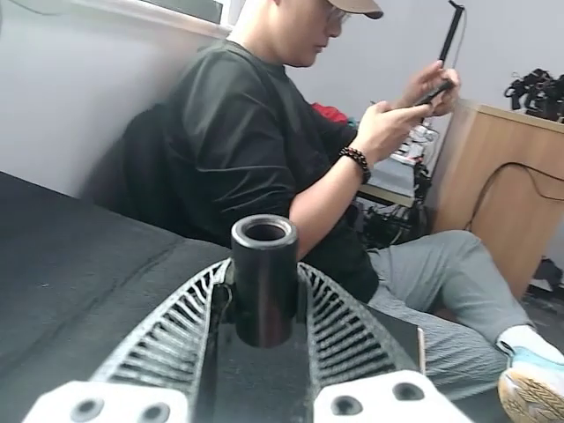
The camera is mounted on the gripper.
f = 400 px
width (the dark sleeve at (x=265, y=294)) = 2.0 cm.
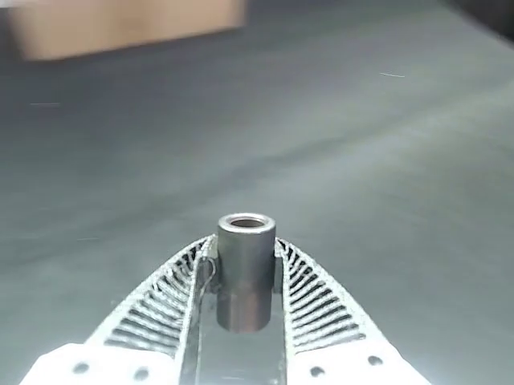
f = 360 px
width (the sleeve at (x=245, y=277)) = 1.8 cm.
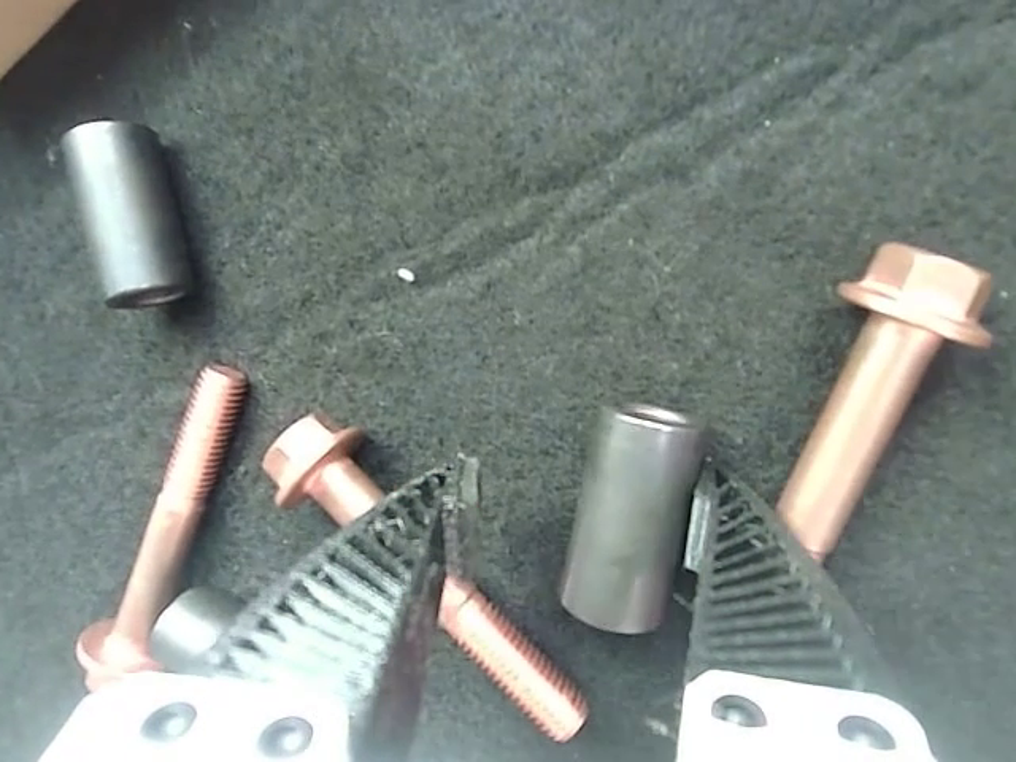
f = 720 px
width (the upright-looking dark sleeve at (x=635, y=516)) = 1.8 cm.
